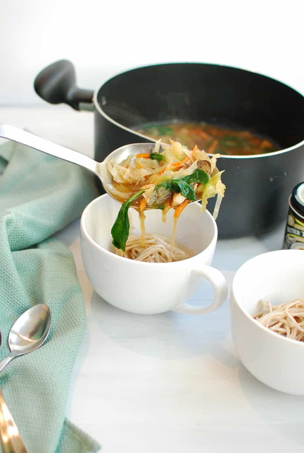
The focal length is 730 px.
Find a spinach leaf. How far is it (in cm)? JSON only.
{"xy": [123, 223], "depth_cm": 59.3}
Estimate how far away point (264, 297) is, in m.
0.598
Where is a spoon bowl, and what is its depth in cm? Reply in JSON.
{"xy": [30, 329], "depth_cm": 58.4}
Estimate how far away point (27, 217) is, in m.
0.659
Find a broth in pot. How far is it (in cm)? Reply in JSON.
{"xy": [210, 138], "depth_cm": 81.3}
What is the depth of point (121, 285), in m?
0.575
